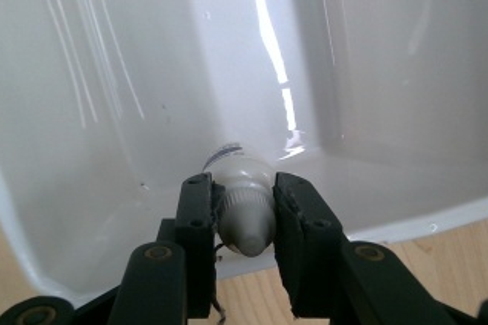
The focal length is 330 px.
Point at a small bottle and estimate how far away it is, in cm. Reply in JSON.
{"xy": [241, 172], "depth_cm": 11.0}
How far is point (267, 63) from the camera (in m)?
0.220
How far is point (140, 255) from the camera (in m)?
0.071
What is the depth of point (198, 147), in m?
0.232
